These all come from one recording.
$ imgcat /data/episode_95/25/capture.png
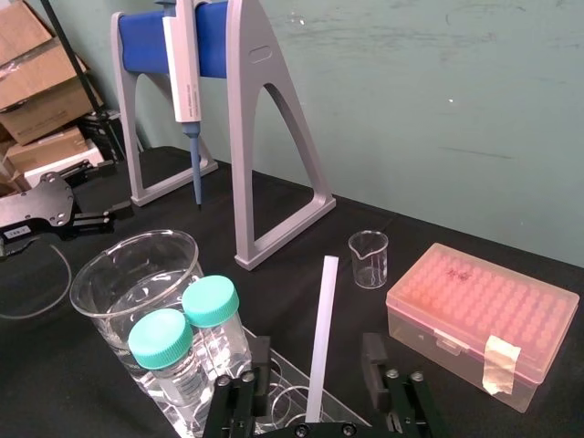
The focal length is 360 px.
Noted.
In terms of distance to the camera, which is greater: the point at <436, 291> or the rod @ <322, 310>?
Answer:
the point at <436, 291>
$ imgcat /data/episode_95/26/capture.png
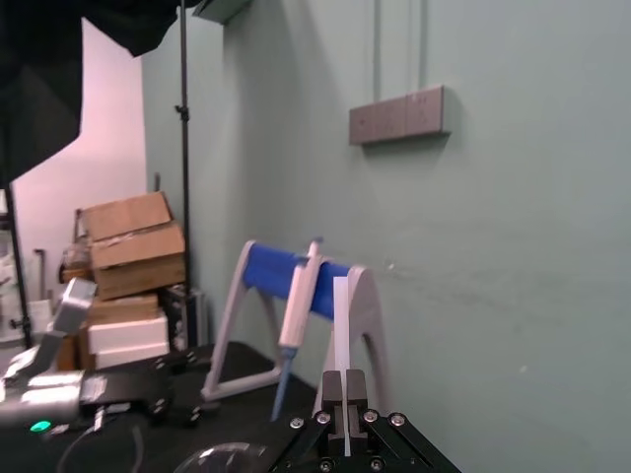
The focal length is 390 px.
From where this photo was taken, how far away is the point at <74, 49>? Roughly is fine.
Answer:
1.16 m
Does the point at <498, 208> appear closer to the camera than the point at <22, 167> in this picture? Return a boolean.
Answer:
true
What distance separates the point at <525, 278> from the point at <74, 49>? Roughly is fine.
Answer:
1.37 m
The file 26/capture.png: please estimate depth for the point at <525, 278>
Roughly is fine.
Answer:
0.67 m
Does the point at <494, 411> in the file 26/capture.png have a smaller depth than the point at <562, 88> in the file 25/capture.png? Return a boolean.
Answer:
false
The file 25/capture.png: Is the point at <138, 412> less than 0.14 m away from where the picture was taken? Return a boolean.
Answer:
false
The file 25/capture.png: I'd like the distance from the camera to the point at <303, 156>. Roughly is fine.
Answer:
0.45 m
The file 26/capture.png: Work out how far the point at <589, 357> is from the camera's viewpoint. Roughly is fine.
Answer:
0.60 m
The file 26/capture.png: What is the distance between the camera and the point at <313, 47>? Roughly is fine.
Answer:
1.07 m
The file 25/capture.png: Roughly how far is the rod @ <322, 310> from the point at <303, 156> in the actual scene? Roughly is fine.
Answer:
0.30 m
